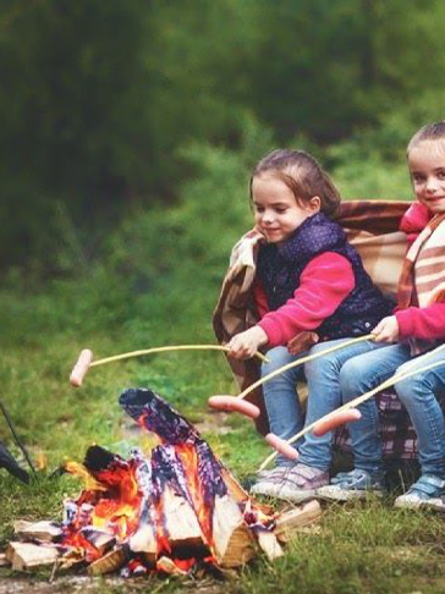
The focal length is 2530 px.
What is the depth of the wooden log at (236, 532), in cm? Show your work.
Opposite edges: (229, 496), (236, 566)
Real span ≈ 23.3 cm
Span in the image = √((236 − 229)² + (566 − 496)²) = 70 px
Depth = focal length × real span ÷ span in the image = 2530 × 23.3 ÷ 70 = 842.1 cm
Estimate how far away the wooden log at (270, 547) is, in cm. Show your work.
Opposite edges: (260, 531), (274, 559)
Real span ≈ 10.5 cm
Span in the image = √((274 − 260)² + (559 − 531)²) = 31 px
Depth = focal length × real span ÷ span in the image = 2530 × 10.5 ÷ 31 = 856.9 cm
